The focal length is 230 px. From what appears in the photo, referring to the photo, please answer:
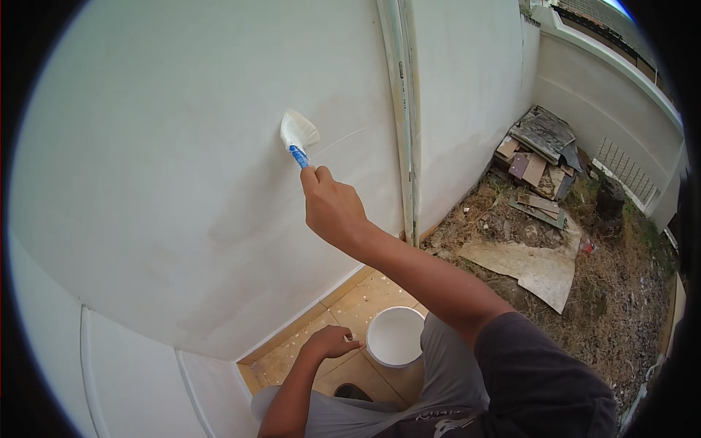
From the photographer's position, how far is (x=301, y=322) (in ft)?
2.635

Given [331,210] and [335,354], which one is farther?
[335,354]

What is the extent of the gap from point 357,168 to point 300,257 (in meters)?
0.284

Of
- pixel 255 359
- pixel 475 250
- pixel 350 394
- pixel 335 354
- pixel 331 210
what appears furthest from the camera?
pixel 475 250

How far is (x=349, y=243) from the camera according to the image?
0.296m

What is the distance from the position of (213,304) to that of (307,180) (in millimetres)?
432

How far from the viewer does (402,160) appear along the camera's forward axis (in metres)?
0.611

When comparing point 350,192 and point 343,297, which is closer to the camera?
point 350,192

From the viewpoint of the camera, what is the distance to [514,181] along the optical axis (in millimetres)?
1158

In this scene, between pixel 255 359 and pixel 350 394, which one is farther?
pixel 255 359

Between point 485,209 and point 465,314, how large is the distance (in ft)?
3.531

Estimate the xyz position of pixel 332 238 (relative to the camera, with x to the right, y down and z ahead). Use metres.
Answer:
(-0.025, 0.021, 0.303)

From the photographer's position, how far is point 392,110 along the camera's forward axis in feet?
1.629

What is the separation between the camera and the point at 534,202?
40.47 inches

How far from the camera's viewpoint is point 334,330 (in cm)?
44.2

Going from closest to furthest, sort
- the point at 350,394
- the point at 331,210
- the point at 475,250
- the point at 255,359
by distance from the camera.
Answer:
the point at 331,210 → the point at 350,394 → the point at 255,359 → the point at 475,250

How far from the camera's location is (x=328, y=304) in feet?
2.883

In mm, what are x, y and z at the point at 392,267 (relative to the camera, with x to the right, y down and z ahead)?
(53, 57, 289)

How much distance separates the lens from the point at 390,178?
2.109ft

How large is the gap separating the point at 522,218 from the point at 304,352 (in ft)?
4.236

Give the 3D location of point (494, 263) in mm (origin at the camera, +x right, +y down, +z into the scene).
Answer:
(678, 188, 900)

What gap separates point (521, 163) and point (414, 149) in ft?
3.615

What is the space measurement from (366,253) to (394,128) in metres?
0.385
